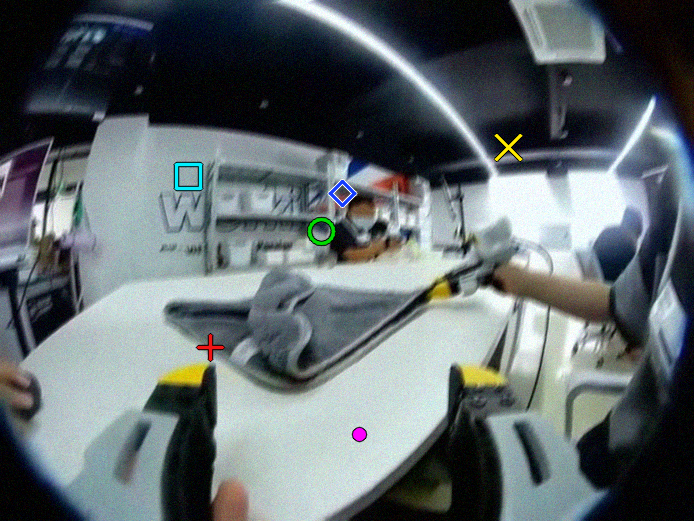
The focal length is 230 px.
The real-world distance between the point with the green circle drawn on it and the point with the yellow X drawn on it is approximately 464 centimeters.
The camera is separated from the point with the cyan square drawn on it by 240 centimeters.
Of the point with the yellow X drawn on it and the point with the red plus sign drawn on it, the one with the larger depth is the point with the yellow X drawn on it.
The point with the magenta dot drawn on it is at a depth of 12 centimeters.
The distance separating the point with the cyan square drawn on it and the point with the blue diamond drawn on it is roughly 270 centimeters.
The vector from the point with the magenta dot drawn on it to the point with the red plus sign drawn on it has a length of 20 centimeters.
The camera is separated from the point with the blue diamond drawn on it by 413 centimeters.
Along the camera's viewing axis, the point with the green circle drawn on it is 387 centimeters out.
